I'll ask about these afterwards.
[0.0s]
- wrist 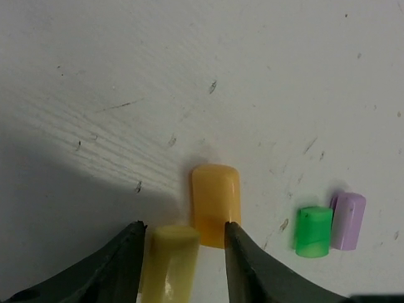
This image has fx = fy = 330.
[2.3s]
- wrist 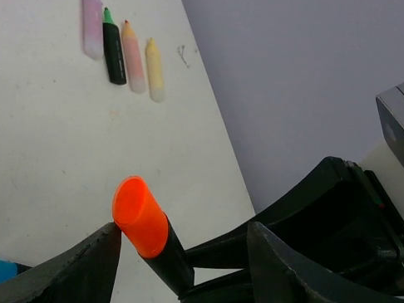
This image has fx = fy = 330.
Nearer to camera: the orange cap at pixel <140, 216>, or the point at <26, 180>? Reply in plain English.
Going with the orange cap at pixel <140, 216>.
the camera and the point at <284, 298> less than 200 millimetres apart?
yes
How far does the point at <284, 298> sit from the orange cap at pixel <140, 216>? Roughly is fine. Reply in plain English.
I'd say 71 millimetres.
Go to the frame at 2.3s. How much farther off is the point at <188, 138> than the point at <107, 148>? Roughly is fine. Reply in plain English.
The point at <188, 138> is 181 millimetres farther back.
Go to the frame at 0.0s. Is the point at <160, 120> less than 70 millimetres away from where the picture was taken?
no
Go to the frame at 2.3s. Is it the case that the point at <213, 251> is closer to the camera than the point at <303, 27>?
yes
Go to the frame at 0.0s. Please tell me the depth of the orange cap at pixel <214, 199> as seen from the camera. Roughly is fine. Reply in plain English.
153 millimetres.
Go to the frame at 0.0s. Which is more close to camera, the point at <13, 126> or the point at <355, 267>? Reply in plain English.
The point at <13, 126>, it seems.
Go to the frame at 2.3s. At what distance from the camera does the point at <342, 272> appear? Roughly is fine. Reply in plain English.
Its depth is about 158 millimetres.
